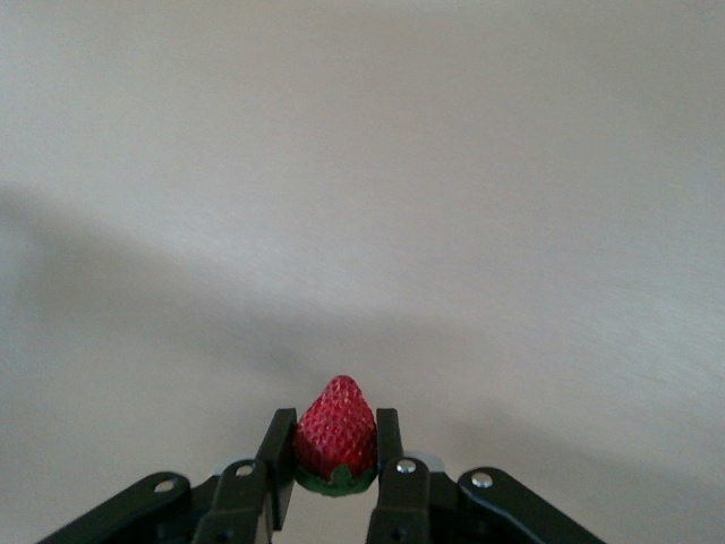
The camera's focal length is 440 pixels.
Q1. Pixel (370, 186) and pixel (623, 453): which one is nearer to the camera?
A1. pixel (623, 453)

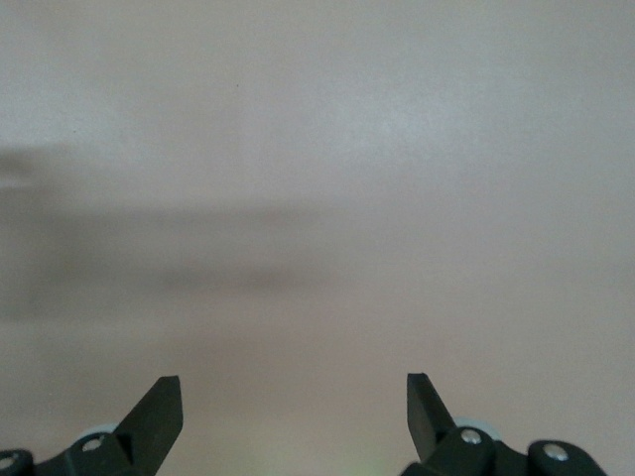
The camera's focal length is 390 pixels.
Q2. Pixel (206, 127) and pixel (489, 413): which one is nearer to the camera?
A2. pixel (206, 127)

